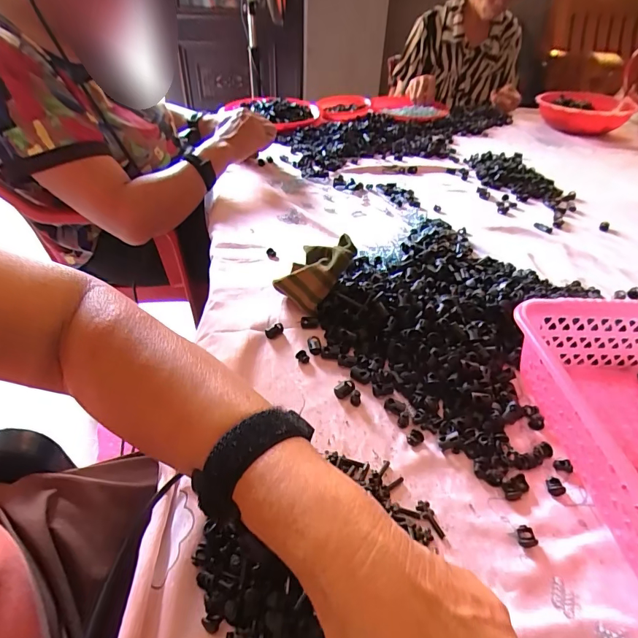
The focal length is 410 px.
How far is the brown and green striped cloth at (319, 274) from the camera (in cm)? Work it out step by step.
Opposite edges: (347, 234), (290, 301)
Actual size ≈ 10.6 cm
Size in pixels = sqrt((347 - 290)^2 + (301 - 234)^2) = 88 px
Depth = focal length * actual size / size in pixels = 410 * 10.6 / 88 = 49.4 cm
